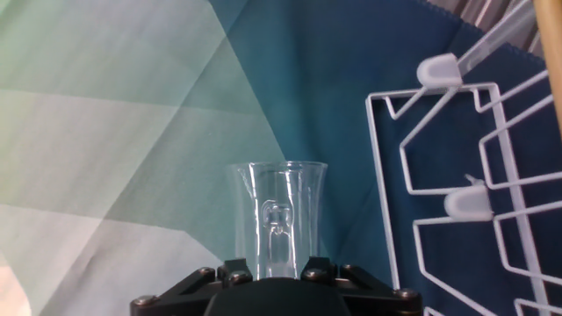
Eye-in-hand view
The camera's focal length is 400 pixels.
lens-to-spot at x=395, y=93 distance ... 396 mm
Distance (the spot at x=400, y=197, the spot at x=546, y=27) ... 200 mm
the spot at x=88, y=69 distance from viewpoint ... 408 mm
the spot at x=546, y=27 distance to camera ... 223 mm
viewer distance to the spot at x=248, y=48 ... 412 mm
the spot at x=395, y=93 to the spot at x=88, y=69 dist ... 313 mm
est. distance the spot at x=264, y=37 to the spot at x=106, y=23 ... 166 mm
